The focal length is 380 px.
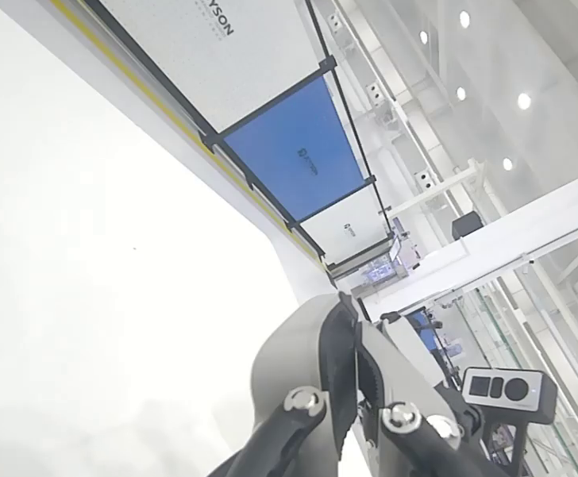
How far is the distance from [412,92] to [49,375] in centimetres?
706.9

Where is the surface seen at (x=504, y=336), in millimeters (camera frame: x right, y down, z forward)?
(3492, 1524, 5106)

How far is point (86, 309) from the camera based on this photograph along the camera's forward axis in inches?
10.96

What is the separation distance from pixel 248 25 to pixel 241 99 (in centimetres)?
39.0

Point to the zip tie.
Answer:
(356, 356)

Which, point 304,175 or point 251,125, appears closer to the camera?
point 251,125

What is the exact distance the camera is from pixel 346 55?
6.794 meters

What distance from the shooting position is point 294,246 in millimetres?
3333

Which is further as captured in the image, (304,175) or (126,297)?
(304,175)

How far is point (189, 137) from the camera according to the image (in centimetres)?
231.8

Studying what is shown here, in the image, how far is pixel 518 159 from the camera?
4888 mm

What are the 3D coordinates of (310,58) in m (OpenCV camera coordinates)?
(0.146, -0.981, 2.292)

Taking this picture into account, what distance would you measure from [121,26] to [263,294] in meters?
1.835

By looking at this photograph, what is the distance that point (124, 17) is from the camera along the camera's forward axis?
1.967 m

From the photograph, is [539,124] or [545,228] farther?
[539,124]

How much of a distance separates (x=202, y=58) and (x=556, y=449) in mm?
6553

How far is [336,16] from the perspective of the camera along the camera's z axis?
688.0cm

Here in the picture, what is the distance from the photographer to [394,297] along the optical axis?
3910 millimetres
